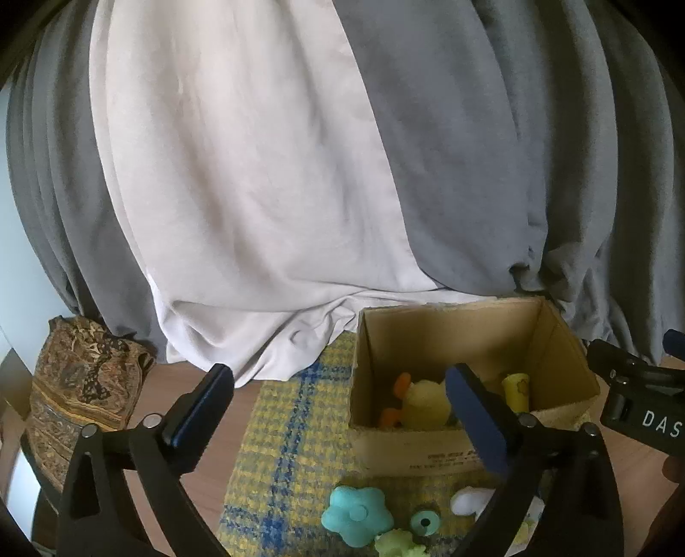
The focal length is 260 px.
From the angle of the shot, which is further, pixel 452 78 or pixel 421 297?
pixel 421 297

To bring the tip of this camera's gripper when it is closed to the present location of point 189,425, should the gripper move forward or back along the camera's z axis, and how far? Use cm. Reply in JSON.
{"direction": "back", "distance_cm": 6.4}

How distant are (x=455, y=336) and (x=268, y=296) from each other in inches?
10.30

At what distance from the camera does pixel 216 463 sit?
0.30 metres

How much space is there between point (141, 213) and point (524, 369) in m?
0.54

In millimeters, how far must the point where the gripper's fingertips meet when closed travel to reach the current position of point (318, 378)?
301

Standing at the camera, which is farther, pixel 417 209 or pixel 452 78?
pixel 417 209

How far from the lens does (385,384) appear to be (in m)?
0.35

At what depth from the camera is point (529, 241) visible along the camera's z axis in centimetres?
30.7

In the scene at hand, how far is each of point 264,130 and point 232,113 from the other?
5.8 centimetres

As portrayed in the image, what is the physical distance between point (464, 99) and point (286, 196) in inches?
9.51

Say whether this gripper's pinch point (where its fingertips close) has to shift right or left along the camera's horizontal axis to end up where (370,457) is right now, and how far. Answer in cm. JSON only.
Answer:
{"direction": "right", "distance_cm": 3.0}

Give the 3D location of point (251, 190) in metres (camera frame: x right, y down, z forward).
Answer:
(-0.116, -0.133, 0.318)

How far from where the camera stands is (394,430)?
0.17 m

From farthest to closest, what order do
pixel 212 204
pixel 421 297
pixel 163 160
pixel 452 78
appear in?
pixel 421 297 → pixel 212 204 → pixel 163 160 → pixel 452 78

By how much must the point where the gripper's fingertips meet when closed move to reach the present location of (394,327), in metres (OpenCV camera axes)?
(0.065, 0.008, 0.167)

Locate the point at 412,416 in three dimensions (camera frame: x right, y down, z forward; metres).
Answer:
(0.086, 0.147, 0.275)

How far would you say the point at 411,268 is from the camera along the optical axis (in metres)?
0.44

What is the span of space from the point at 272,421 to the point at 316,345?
14.8 centimetres

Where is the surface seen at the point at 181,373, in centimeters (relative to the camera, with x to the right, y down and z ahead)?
(-33.4, 17.6, 46.7)

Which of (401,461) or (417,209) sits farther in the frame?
(417,209)

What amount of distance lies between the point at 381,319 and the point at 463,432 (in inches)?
6.38

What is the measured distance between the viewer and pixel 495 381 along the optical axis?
314 mm

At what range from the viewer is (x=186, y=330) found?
0.35 meters

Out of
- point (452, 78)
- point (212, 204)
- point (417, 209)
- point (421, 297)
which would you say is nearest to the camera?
point (452, 78)

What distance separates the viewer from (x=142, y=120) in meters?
0.19

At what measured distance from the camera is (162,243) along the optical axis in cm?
26.5
